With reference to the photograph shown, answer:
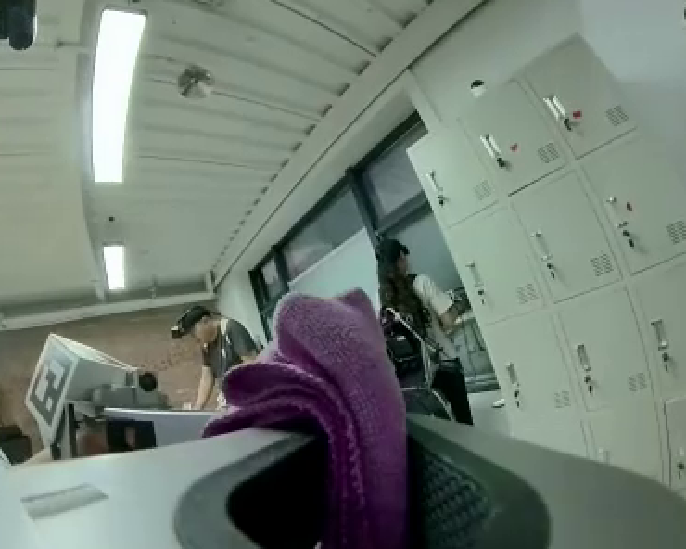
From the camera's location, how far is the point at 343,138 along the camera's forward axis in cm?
235.1

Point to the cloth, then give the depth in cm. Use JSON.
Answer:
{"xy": [349, 440], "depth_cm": 8.4}

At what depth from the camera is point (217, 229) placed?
11.688 feet

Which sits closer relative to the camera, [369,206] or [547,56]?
[547,56]

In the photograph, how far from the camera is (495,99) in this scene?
985 millimetres

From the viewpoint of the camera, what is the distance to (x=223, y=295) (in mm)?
4591

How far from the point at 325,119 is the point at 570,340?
2489 mm

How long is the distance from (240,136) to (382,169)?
1.317 meters

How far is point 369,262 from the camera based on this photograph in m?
2.739

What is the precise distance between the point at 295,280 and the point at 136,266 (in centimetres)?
229.1

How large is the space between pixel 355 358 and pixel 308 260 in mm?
3420

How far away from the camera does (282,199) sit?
9.855ft

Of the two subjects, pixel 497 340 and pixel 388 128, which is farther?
pixel 388 128

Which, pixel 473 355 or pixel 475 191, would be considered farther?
pixel 473 355

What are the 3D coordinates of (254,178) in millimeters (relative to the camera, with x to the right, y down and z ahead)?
(-952, -1017, 2899)

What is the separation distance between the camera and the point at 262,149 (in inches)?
98.96

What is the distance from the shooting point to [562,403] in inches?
34.36

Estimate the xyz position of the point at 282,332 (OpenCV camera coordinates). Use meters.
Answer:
(-0.022, 0.021, 0.101)
